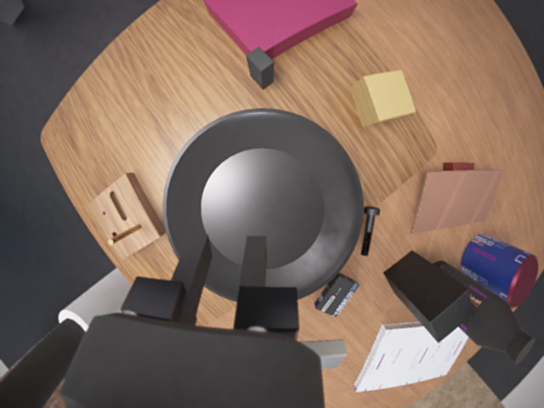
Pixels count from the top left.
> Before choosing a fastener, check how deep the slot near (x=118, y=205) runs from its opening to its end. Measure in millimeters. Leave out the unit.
10
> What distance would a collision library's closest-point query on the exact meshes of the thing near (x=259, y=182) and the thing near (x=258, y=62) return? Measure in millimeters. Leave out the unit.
24
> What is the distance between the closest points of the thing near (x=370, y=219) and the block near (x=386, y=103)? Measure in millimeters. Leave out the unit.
89
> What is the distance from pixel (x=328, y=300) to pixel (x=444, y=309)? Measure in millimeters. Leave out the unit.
138
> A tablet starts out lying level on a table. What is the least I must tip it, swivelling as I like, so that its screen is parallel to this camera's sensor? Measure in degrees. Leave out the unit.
10
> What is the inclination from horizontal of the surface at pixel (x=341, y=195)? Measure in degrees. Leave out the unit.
23
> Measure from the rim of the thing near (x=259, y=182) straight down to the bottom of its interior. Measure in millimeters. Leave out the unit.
17
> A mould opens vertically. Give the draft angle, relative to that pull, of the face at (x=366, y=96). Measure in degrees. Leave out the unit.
1
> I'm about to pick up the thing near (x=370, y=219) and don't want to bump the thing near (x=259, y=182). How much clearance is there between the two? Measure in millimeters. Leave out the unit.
7
